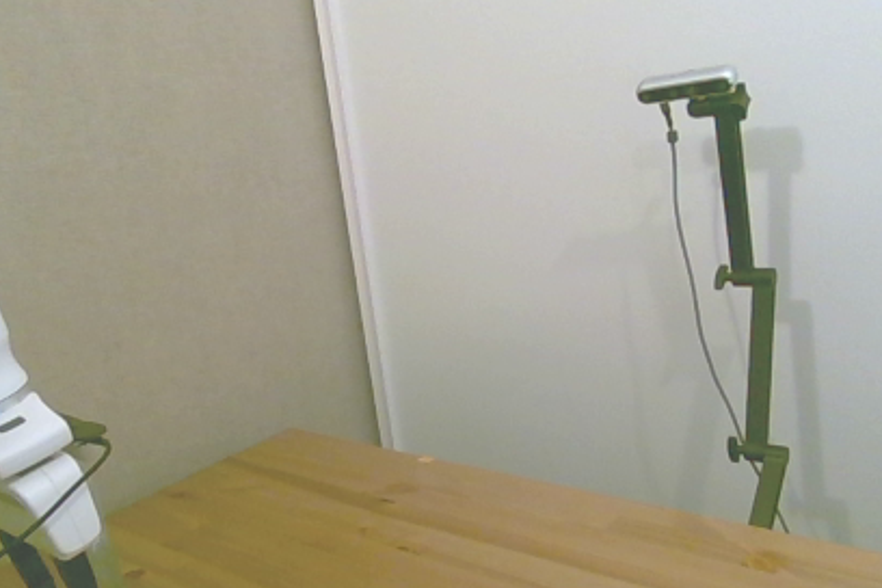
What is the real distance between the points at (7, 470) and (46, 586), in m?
0.210
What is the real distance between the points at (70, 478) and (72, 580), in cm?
10.5
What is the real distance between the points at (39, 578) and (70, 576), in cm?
10.5
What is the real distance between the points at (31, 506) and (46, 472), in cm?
2.7
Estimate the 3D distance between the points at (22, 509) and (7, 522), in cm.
5.5
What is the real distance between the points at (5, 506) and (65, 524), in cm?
8.4
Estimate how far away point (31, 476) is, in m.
0.645
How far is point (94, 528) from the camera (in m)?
0.672
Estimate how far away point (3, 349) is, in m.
0.677
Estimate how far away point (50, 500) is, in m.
0.648
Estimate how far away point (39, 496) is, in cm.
64.3
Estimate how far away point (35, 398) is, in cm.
69.3
